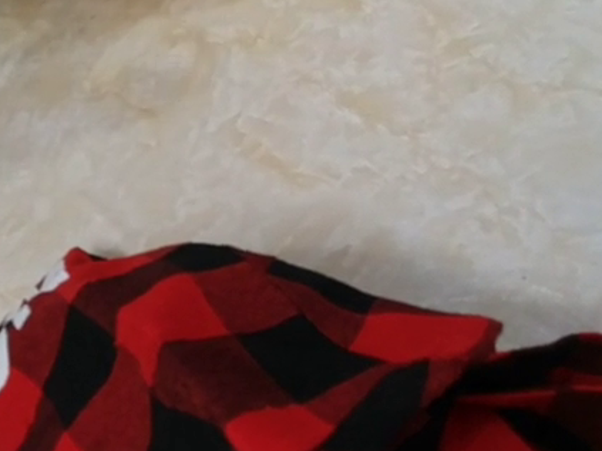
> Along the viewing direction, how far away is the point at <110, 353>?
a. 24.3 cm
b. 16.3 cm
a
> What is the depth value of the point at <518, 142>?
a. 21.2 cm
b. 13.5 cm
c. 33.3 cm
c
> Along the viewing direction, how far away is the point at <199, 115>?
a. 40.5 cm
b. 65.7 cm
a
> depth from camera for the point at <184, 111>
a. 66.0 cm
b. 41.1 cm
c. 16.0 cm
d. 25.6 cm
b
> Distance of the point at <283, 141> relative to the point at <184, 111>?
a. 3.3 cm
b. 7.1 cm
b
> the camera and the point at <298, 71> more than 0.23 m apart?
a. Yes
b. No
a
